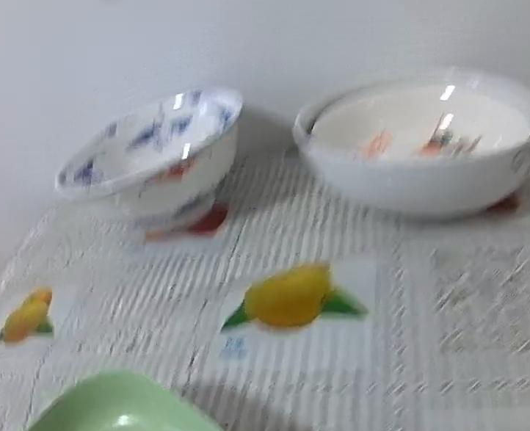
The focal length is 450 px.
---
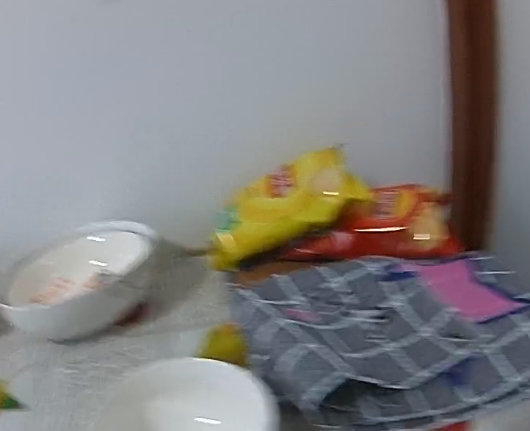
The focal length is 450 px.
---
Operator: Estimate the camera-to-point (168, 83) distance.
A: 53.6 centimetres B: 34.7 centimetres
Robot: A
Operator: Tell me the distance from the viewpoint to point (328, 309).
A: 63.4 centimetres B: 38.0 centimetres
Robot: B
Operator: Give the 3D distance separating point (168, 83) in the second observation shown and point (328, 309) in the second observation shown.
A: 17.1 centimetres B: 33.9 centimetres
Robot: B
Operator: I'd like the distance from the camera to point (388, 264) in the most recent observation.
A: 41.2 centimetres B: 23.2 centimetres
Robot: A
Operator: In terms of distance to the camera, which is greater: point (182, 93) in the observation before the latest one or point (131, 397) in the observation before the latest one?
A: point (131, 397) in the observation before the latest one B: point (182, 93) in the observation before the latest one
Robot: B
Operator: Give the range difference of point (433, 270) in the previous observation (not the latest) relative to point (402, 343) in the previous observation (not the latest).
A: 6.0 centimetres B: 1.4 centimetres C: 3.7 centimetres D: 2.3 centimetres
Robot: C
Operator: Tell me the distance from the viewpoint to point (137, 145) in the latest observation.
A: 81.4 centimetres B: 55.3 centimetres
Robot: B
